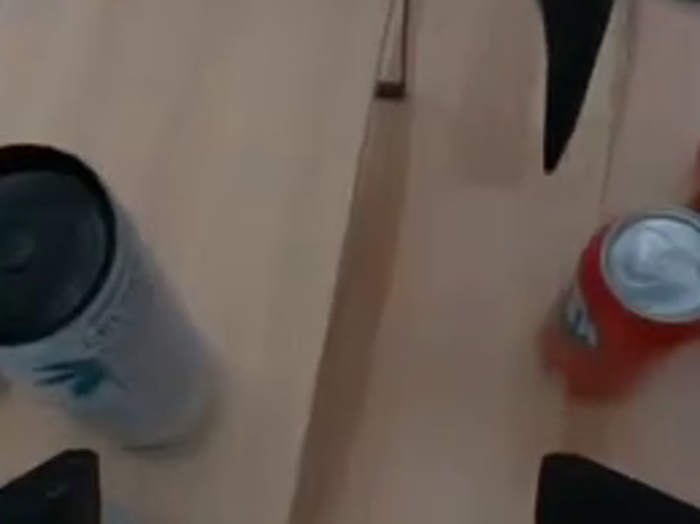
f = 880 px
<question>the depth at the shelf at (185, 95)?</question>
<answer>I'd say 40.8 cm.</answer>
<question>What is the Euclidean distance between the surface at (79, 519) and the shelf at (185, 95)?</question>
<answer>The distance is about 33.8 cm.</answer>
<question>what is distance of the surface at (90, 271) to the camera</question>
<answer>Looks like 21.0 cm.</answer>
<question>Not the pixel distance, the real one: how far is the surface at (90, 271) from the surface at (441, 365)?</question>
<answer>Roughly 32.1 cm.</answer>
